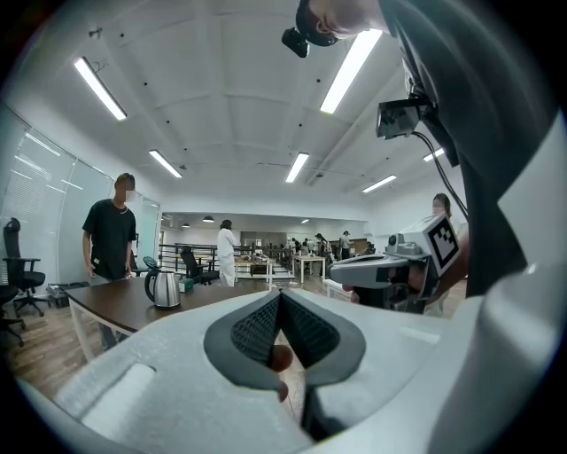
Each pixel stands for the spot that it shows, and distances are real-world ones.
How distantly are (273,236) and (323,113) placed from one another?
16.088 ft

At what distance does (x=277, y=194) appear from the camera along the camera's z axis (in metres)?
4.83

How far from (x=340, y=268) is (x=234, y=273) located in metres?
2.88

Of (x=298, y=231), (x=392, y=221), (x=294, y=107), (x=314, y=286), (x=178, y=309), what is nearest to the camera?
(x=178, y=309)

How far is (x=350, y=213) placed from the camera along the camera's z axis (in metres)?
5.19

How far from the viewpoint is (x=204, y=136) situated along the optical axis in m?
2.86

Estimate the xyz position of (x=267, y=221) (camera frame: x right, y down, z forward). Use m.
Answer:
(-0.565, -0.195, 6.165)

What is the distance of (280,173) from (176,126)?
3.50 m

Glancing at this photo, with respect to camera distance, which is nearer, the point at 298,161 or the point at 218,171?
the point at 298,161

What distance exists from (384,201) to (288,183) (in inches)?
155.09

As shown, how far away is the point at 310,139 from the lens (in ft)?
9.87

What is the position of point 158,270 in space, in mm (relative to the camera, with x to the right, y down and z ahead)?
(-711, 261, 597)

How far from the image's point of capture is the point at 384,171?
361.0 centimetres

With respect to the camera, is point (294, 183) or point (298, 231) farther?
point (298, 231)

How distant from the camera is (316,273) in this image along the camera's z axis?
5260 millimetres

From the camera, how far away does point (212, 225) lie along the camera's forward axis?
18.894ft

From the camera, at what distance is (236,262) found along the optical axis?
2984 millimetres

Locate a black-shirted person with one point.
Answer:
(110, 239)

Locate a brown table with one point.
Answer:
(106,304)

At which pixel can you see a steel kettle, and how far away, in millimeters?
(162, 289), 549 millimeters
